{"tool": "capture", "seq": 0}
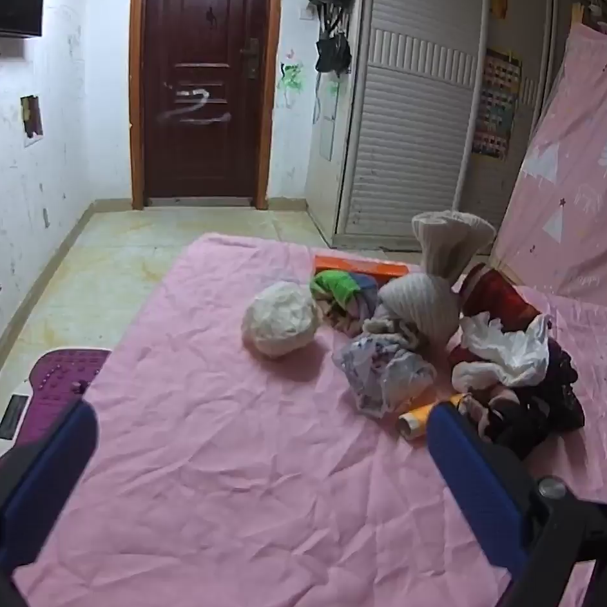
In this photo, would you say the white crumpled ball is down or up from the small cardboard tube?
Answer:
Up
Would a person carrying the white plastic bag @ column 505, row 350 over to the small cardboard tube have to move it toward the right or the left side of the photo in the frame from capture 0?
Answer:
Left
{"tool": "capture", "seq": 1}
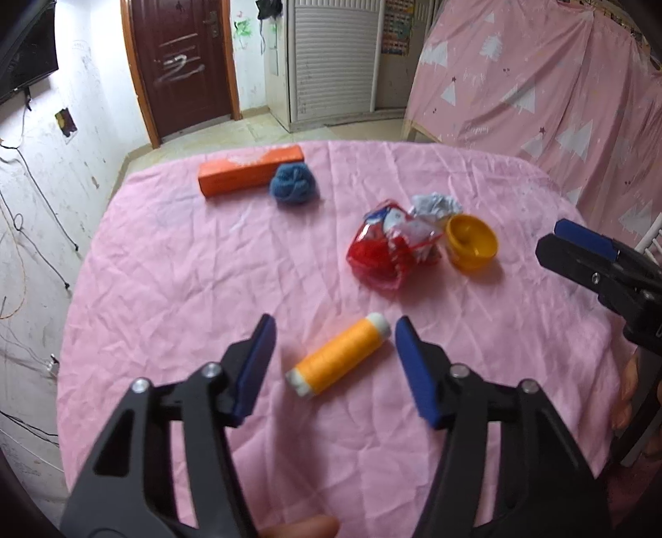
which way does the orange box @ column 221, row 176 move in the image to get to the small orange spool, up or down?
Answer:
Down
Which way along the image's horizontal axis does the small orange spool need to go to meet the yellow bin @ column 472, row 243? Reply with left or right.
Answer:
Right
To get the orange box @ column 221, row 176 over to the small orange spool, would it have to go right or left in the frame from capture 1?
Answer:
Right
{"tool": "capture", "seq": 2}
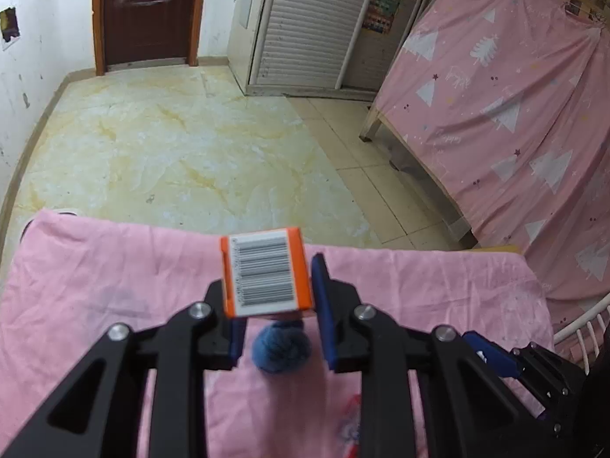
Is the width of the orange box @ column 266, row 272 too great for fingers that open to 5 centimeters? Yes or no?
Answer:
No
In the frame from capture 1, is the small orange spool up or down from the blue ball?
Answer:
Down
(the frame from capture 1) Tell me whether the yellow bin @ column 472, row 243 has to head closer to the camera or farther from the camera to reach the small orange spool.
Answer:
Closer
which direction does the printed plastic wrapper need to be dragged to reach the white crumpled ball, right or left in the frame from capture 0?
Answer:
Left
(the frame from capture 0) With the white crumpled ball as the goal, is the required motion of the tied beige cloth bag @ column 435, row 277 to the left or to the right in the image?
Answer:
Left
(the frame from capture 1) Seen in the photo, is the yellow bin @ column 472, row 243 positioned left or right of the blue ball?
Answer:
Right
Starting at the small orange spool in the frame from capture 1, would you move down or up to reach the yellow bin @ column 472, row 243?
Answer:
Up
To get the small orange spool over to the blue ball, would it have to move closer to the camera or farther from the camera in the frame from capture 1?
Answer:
Farther
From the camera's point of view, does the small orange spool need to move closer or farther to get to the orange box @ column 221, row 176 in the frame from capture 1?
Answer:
Farther
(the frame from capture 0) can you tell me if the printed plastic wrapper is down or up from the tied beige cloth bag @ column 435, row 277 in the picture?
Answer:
Down
